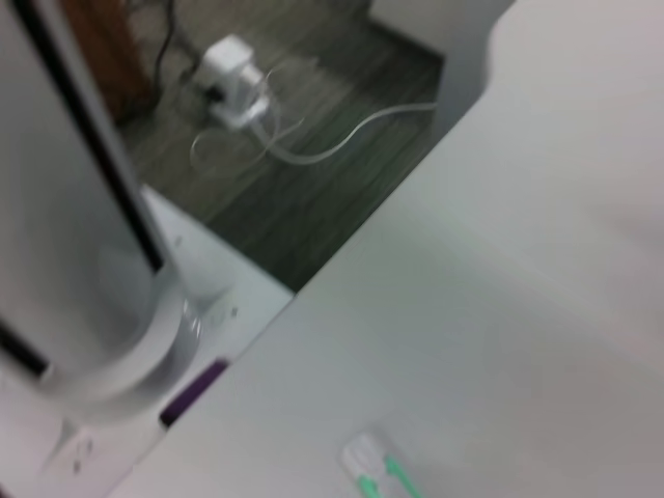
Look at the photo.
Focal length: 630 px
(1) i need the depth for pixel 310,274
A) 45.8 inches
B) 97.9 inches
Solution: A
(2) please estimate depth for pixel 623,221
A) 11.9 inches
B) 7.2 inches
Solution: A
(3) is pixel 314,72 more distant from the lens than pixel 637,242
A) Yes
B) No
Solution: A
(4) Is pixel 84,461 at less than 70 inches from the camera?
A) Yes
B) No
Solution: A
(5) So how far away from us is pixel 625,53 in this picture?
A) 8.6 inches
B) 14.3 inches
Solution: B
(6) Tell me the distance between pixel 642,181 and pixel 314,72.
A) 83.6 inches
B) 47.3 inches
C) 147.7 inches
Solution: B
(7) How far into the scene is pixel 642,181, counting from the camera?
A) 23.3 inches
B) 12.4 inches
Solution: B
